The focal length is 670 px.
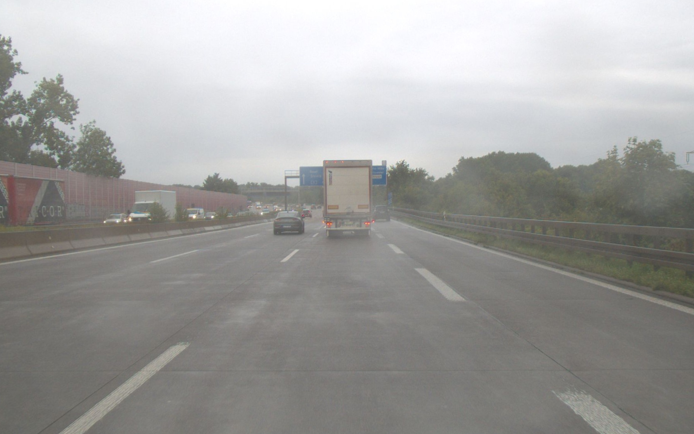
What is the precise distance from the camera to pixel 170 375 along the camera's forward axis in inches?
243

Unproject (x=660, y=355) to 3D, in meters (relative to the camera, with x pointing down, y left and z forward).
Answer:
(1.40, -3.33, 7.01)

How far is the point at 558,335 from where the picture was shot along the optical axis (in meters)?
8.04

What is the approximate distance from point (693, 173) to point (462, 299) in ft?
55.2

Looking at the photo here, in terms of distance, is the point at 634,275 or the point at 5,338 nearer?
the point at 5,338

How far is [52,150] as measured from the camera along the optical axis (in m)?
78.9

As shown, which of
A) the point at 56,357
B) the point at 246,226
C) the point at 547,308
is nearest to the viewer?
the point at 56,357

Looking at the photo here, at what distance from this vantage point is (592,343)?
7.63 metres

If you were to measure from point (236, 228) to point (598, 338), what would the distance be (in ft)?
171

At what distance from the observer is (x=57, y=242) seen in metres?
24.9

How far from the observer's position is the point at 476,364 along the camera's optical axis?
6620mm

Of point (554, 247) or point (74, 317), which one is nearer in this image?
point (74, 317)

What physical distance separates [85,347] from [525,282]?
9238 mm

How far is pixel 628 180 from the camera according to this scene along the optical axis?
79.9 ft

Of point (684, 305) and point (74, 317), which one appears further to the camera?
point (684, 305)

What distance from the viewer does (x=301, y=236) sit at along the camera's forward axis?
3388 cm

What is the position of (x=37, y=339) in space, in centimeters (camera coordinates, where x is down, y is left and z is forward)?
(138, 365, 797)

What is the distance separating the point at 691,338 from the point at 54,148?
81.3 m

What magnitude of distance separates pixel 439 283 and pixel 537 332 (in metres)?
5.62

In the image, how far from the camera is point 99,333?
836 centimetres

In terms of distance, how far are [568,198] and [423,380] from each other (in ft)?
226

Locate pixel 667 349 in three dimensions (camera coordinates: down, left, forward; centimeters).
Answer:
(139, -352, 724)

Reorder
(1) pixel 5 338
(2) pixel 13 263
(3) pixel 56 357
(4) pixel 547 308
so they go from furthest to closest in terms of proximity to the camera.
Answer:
(2) pixel 13 263 → (4) pixel 547 308 → (1) pixel 5 338 → (3) pixel 56 357
